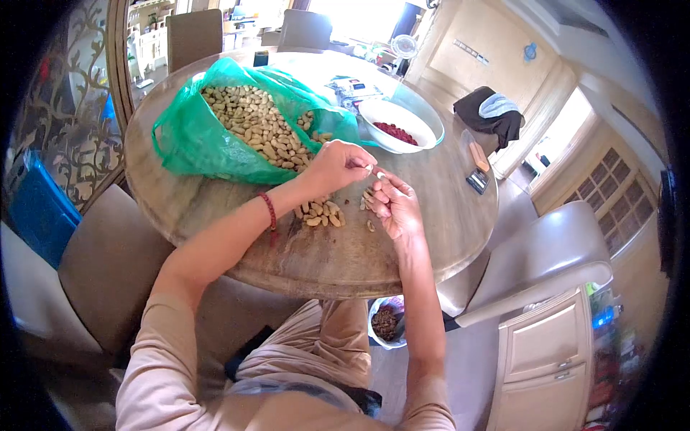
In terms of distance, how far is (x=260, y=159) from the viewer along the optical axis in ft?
1.06

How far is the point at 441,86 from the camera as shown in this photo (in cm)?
175.3

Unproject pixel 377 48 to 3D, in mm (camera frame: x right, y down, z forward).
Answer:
(504, -2247, 2200)

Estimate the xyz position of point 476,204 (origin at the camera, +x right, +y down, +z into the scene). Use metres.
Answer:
(0.391, -0.047, 0.536)

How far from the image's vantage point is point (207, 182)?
355 millimetres

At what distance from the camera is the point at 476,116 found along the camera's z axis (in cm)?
105.0

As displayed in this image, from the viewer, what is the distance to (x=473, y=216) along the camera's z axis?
1.635ft

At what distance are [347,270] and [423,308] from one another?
13.7 centimetres

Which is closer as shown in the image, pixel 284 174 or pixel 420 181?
pixel 284 174

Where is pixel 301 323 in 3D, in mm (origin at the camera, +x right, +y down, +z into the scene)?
(-91, 255, 504)

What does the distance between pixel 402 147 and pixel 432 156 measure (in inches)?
8.24

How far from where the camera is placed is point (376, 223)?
0.40 metres

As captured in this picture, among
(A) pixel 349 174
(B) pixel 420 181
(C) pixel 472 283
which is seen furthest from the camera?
(C) pixel 472 283

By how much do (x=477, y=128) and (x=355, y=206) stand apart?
1.13m

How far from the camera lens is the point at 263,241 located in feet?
1.06

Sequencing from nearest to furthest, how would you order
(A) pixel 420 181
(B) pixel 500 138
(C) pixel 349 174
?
(C) pixel 349 174, (A) pixel 420 181, (B) pixel 500 138

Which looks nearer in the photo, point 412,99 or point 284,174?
point 284,174

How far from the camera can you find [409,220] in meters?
0.31

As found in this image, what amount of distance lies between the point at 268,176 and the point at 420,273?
0.28 meters

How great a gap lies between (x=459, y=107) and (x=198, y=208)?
1550 mm

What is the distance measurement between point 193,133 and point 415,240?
394 mm

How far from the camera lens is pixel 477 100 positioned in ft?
3.49
